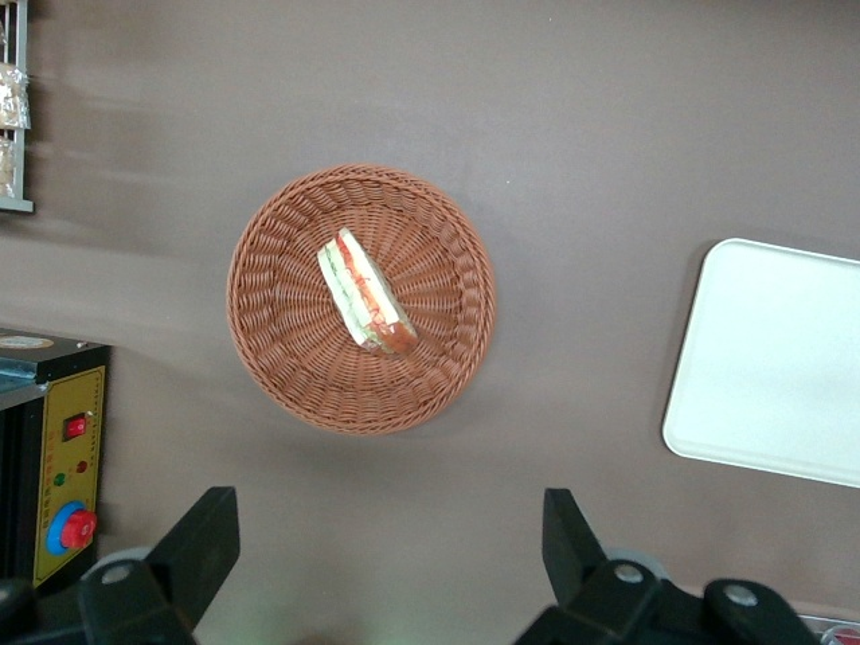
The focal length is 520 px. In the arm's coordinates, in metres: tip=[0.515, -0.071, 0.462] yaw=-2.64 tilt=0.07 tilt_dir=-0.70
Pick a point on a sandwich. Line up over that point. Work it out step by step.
Sandwich: pixel (362, 296)
Spot straight below the gripper: (431, 336)
Gap right in the image ≈ -0.065 m
Gap up in the image ≈ 0.050 m
Image right, in the arm's axes = (cos(yaw), sin(yaw)) = (cos(-2.64), sin(-2.64)) = (-0.877, -0.481)
Image up, in the arm's axes = (-sin(yaw), cos(yaw)) = (0.481, -0.877)
Move = gap right × image right + gap up × image up = -0.065 × (-0.877, -0.481) + 0.050 × (0.481, -0.877) = (0.081, -0.013) m
New position = tip + move = (0.515, -0.071) + (0.081, -0.013) = (0.596, -0.084) m
Length of the move = √(0.081² + (-0.013)²) = 0.082 m
Lined up already (within 0.02 m)? 0.082 ≥ 0.02, so no
